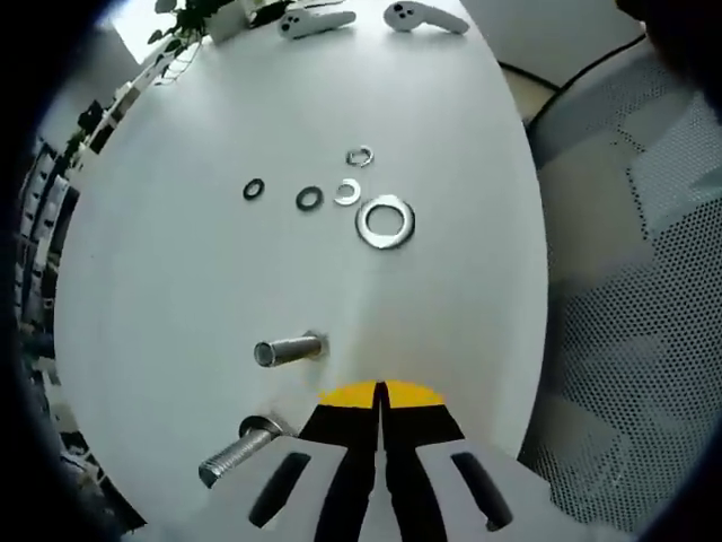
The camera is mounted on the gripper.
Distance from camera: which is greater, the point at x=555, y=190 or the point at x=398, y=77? the point at x=398, y=77
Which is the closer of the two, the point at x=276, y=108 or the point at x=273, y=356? the point at x=273, y=356
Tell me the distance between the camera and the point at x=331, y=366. 12.7 cm
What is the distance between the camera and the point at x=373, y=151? 15.9 cm
